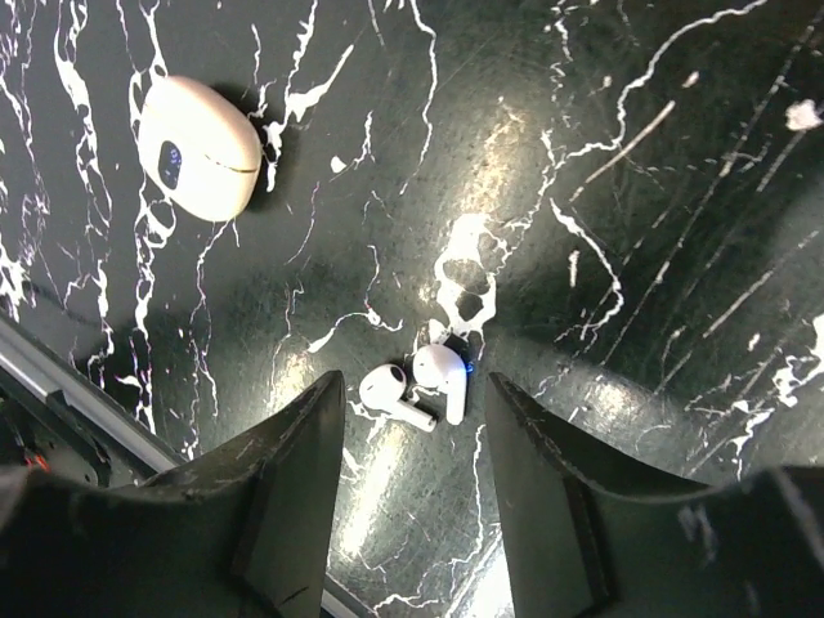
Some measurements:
will need to grip the white charging case, how wide is it
Report lengths in cm. No need to be exact. Digits only. 5
Can you measure the white charging case seen at (198, 147) to the earbud seen at (439, 367), in cm? No need to be exact. Digits only. 12
